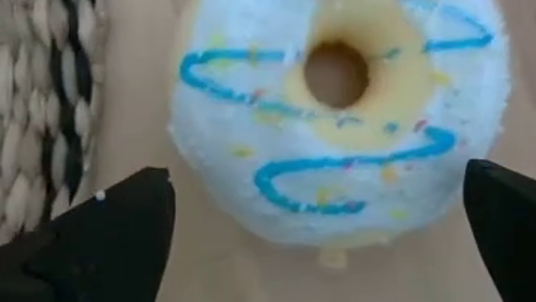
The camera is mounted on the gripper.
What is the two-direction offset between the gripper axis and the white-iced donut at (331,176)? 0.1 centimeters to the right, 0.5 centimeters up
